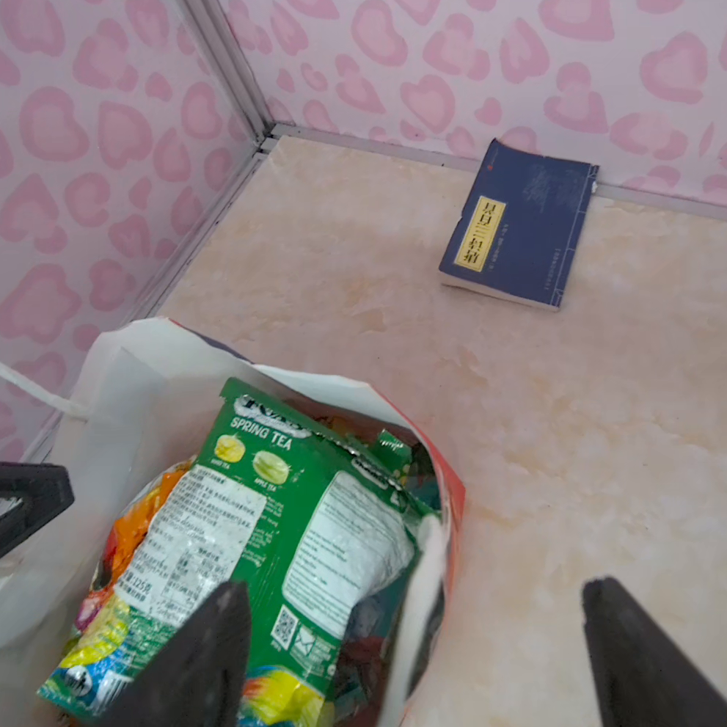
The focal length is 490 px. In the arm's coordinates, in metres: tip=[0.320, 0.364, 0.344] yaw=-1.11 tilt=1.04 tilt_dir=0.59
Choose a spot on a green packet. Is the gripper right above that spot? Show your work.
Green packet: pixel (291, 516)
Spot straight below the gripper: (501, 641)
Offset right in the image ~ -0.079 m
Offset up in the image ~ 0.044 m
Image right, in the arm's axes = (cos(yaw), sin(yaw)) = (cos(-1.11), sin(-1.11)) = (0.445, -0.896)
Image up, in the arm's axes = (-sin(yaw), cos(yaw)) = (0.896, 0.445)
Move = offset right * image right + offset up * image up = -0.079 * (0.445, -0.896) + 0.044 * (0.896, 0.445) = (0.004, 0.090) m
Target = tip + move = (0.320, 0.364) + (0.004, 0.090) = (0.324, 0.454) m
Length of the move = sqrt(0.004**2 + 0.090**2) = 0.090 m
Lined up (within 0.02 m)? 0.090 >= 0.02, so no
